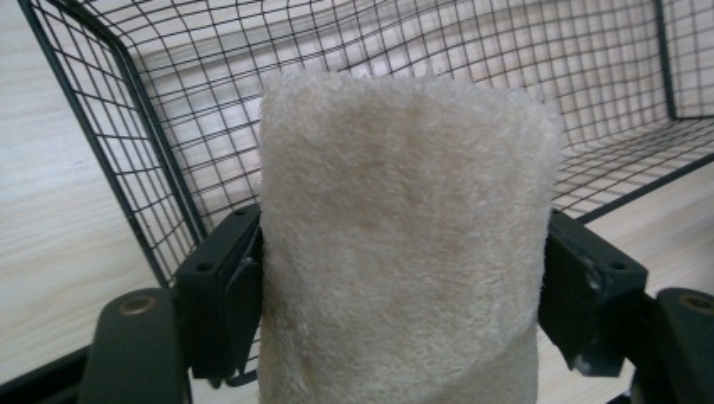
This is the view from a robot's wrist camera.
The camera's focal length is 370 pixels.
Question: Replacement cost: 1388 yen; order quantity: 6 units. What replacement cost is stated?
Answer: The stated replacement cost is 1388 yen.

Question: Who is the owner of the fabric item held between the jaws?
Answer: The photo does not allow me to tell who owns it.

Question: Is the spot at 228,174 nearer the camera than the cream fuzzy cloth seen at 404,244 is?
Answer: no

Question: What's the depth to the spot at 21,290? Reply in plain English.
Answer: Seen from the camera, the spot at 21,290 lies at a depth of 7.0 inches.

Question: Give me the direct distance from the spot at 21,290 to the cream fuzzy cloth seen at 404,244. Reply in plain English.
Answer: The cream fuzzy cloth seen at 404,244 lies at a distance from the spot at 21,290 of about 8.3 inches.

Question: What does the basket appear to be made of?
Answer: Dark metal wire mesh

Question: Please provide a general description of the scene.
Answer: A gripper with two dark jaws holds a fuzzy, cream-coloured piece of fabric. Behind it, a dark wire mesh basket rests on a pale surface with a wood-like grain.

